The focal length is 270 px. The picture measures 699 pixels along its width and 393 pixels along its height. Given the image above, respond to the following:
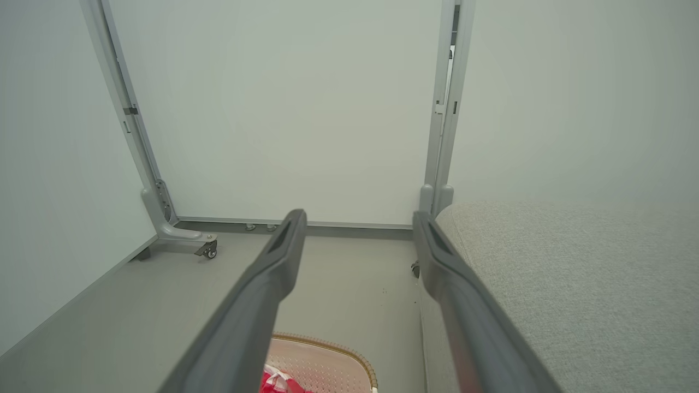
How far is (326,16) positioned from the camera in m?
0.708

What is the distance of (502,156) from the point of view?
0.810 m

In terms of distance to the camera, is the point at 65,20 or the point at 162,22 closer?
the point at 65,20

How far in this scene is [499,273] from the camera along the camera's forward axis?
0.348 meters

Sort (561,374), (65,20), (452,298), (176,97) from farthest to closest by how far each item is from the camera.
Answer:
1. (176,97)
2. (65,20)
3. (561,374)
4. (452,298)

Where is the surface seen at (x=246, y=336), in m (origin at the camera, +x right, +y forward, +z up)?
(-0.024, 0.063, -0.033)

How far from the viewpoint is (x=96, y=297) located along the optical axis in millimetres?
781

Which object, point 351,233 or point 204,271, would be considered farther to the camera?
point 351,233

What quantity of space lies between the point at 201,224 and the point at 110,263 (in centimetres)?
35.0

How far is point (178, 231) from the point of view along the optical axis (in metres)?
0.924

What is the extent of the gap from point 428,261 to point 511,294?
0.302 meters

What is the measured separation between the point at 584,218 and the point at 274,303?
1.750 ft

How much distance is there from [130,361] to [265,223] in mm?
540

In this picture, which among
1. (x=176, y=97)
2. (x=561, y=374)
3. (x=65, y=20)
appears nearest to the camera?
(x=561, y=374)

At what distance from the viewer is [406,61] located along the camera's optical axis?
73.7 centimetres

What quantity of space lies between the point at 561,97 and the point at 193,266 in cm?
124.0

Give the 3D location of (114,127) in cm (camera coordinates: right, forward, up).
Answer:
(-67.7, 75.3, 19.8)

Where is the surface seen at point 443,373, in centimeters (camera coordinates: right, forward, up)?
(12.3, 34.4, -23.2)

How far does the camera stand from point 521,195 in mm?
847

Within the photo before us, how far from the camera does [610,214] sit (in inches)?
17.00

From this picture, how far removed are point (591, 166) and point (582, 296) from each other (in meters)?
0.719

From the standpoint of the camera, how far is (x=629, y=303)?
10.69 inches

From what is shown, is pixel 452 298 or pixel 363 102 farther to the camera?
pixel 363 102
